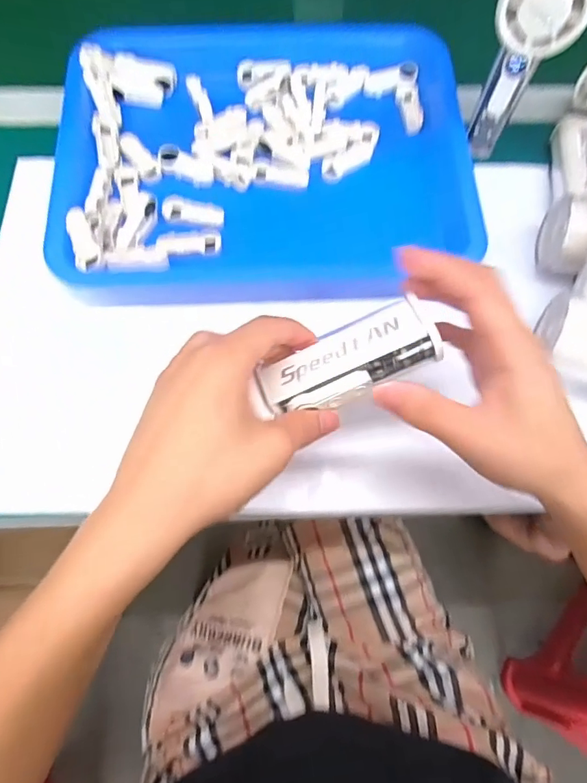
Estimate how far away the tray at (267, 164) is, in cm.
42.5
